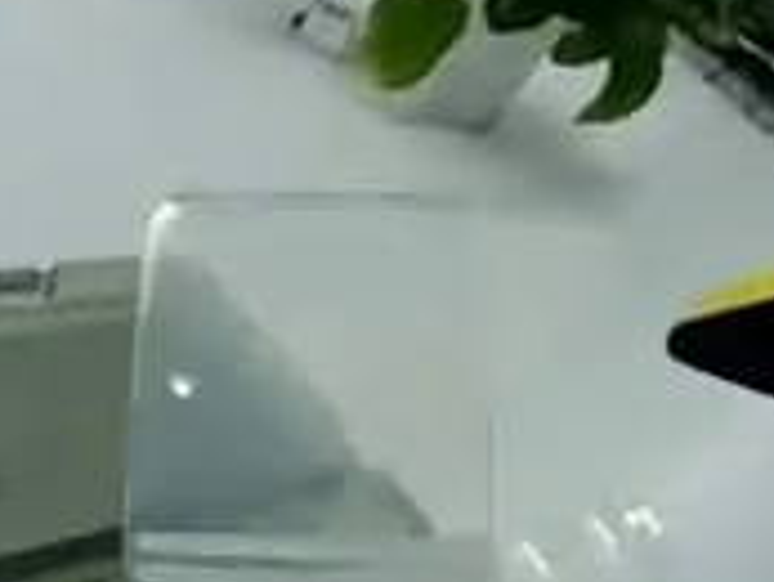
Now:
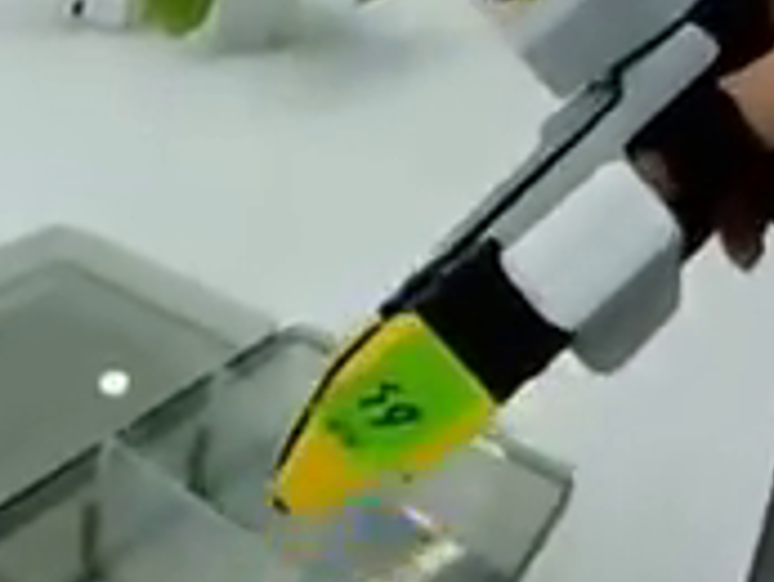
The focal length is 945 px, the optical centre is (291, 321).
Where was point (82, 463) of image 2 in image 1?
[103, 540]
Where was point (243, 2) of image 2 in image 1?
[462, 79]
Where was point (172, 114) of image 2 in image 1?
[347, 169]
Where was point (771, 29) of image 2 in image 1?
moved
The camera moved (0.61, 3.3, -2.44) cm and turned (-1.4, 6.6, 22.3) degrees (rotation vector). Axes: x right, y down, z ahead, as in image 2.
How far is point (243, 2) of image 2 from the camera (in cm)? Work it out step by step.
Match in image 1: (462, 79)
Lens distortion: too large to triangulate
Estimated depth ≈ 72.1 cm
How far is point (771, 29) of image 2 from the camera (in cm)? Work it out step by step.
Match in image 1: it moved, so can't triangulate
Estimated depth ≈ 18.6 cm
